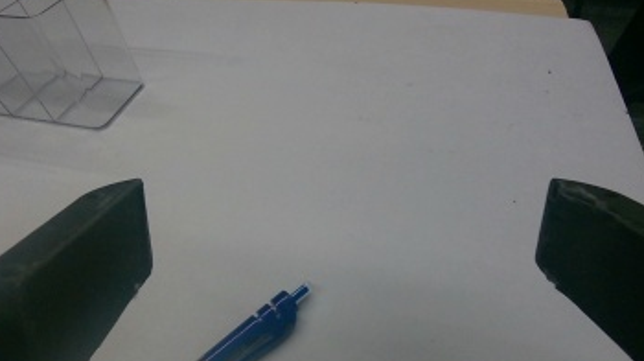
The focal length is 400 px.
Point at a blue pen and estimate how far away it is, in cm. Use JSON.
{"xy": [264, 330], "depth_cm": 17.0}
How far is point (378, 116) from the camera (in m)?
0.271
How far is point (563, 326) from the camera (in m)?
0.170
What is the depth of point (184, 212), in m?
0.229
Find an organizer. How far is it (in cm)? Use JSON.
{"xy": [13, 2], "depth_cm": 27.2}
